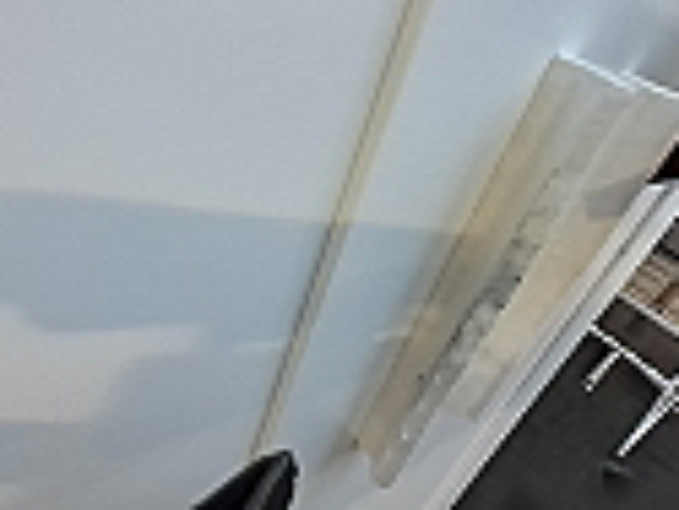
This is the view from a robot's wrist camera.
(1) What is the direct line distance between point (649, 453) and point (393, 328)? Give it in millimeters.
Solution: They're about 1919 mm apart.
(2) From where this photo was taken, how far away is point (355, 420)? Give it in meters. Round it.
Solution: 0.26 m or so.
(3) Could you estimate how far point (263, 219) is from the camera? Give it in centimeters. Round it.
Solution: It's roughly 13 cm from the lens.
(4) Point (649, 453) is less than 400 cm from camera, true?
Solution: yes
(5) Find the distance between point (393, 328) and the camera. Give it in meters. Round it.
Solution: It's about 0.22 m away.
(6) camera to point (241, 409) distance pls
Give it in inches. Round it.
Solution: It's about 7 in away.
